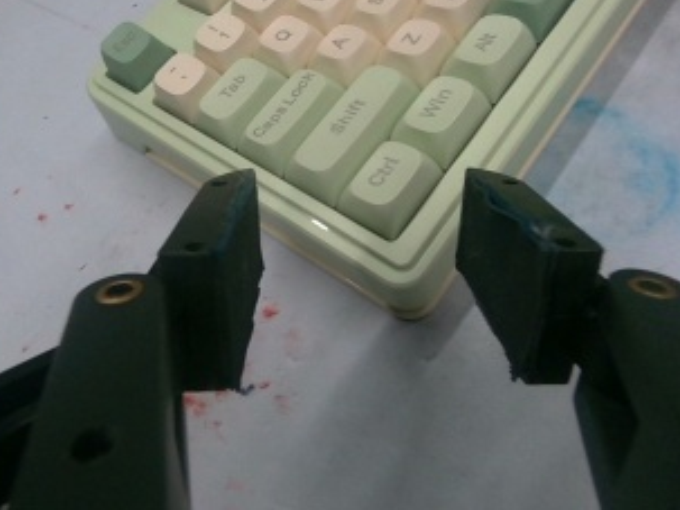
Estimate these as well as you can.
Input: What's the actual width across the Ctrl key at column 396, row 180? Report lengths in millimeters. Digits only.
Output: 17
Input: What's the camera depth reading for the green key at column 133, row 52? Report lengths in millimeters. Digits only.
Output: 157
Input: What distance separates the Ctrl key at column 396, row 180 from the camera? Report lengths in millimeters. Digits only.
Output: 117
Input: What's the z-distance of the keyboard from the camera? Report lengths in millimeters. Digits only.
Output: 139
